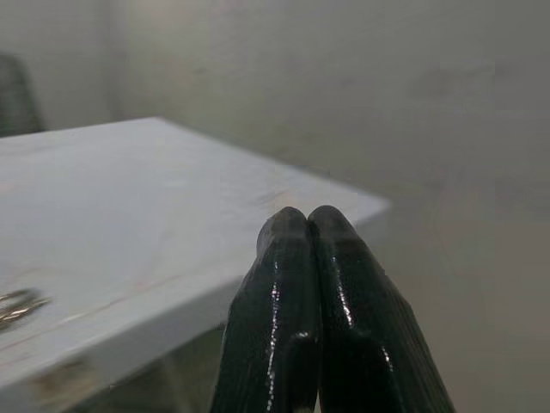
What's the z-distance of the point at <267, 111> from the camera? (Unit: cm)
Approximately 88.6 cm.
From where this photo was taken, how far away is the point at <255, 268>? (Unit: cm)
I'd estimate 7.1 cm.
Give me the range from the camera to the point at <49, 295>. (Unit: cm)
I'd estimate 26.3 cm.
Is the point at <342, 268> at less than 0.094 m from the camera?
Yes
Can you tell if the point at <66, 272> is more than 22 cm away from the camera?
Yes
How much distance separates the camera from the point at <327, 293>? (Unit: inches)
Estimated at 2.6 in.
